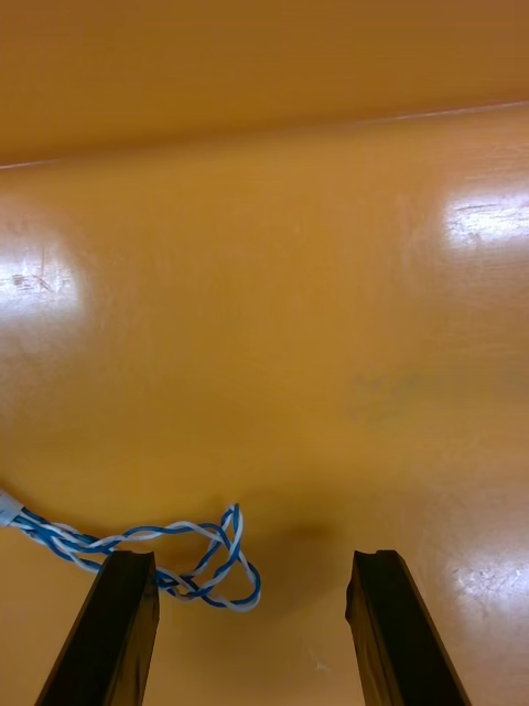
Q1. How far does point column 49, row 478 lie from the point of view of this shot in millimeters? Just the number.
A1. 113

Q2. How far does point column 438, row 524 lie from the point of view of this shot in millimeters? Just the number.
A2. 118

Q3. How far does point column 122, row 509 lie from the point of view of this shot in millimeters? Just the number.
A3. 115

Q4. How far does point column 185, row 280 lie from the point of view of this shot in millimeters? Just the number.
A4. 105

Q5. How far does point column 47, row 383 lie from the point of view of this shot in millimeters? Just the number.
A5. 109

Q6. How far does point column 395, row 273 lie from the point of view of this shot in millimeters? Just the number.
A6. 105

